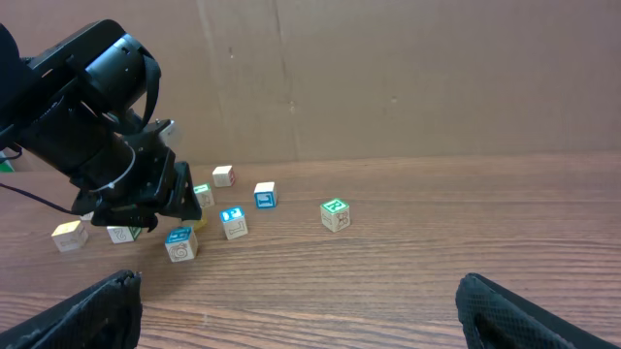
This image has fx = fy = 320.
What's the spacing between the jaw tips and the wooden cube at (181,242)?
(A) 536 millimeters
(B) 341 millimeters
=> (B) 341 millimeters
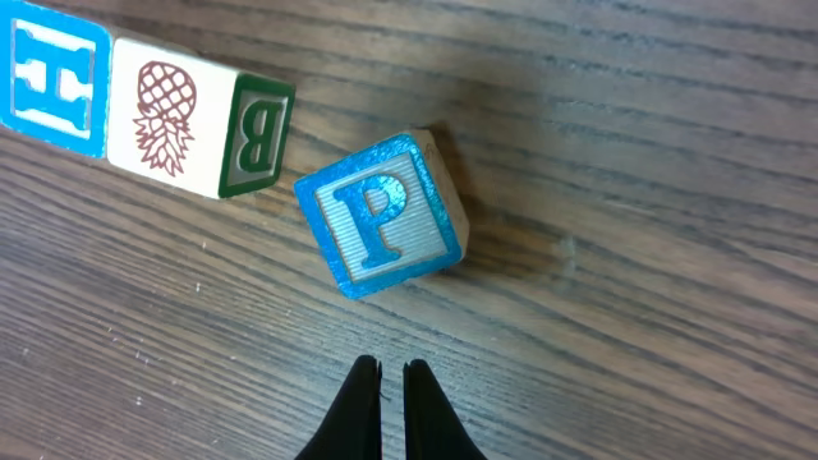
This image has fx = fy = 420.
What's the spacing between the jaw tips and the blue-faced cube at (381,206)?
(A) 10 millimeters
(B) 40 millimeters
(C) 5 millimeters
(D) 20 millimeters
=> (B) 40 millimeters
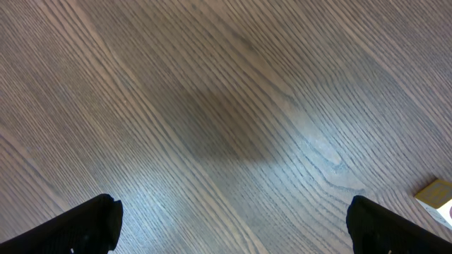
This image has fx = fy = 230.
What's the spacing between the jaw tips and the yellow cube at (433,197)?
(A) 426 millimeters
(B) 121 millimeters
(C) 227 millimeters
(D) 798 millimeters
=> (C) 227 millimeters
